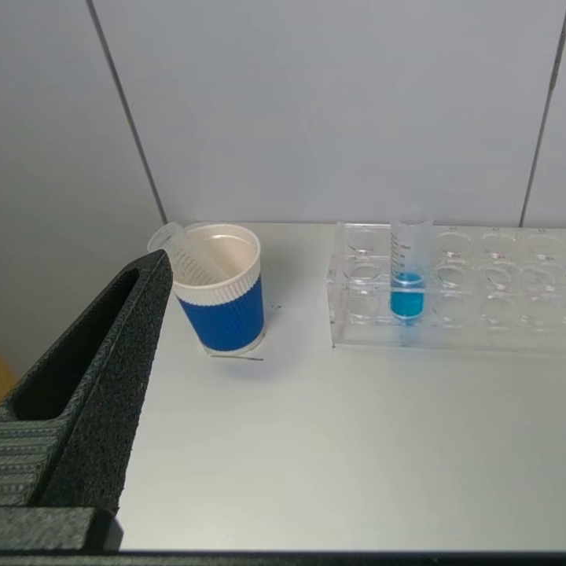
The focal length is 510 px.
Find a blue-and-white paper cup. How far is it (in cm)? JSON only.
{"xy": [222, 294], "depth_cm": 39.6}
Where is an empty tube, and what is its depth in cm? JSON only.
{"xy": [178, 244], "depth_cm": 44.1}
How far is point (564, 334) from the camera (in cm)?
44.1
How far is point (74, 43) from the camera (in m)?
0.48
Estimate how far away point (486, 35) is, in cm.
42.5
